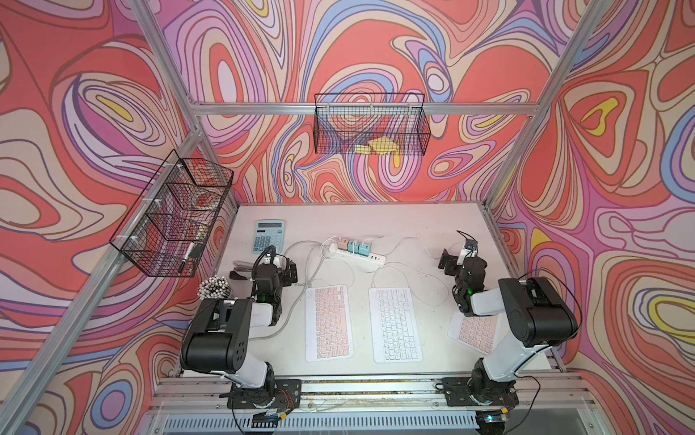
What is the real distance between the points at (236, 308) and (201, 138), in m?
0.741
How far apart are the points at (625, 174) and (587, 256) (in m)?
0.229
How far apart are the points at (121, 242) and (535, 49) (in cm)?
125.6
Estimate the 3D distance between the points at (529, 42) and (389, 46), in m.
0.414
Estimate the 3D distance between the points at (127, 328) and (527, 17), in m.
1.356
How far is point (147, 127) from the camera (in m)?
0.742
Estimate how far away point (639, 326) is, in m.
0.614
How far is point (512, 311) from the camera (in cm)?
52.4
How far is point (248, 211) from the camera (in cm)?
124.2
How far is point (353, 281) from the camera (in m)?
0.990
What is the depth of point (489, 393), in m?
0.691
